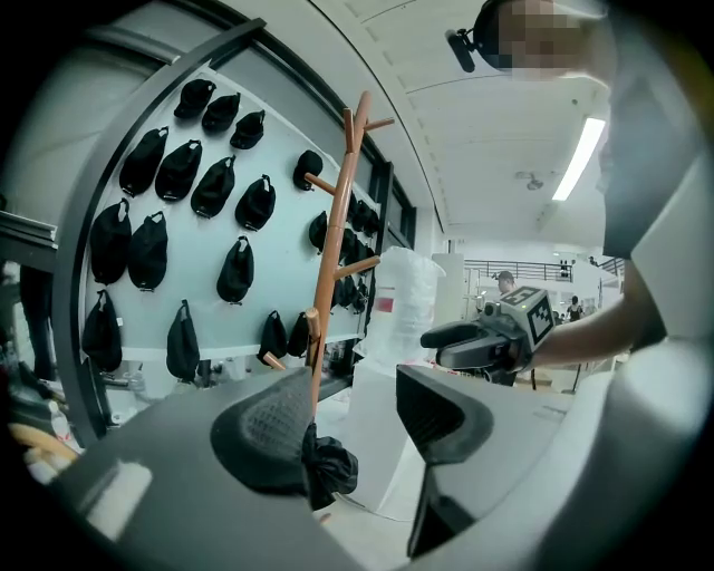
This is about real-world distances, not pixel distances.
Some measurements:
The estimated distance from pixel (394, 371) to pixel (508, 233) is 386.6 cm.
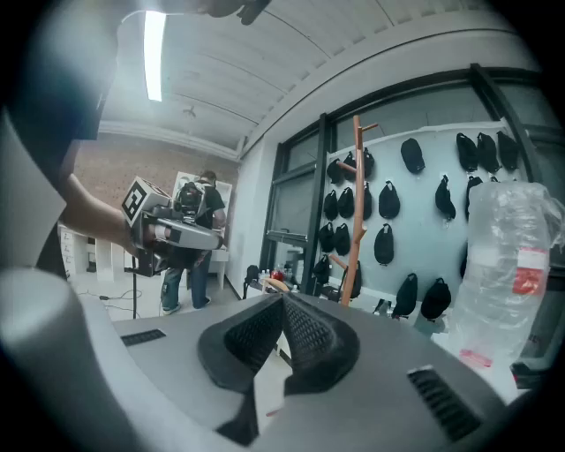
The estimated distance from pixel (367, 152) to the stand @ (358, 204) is 83.1 cm.
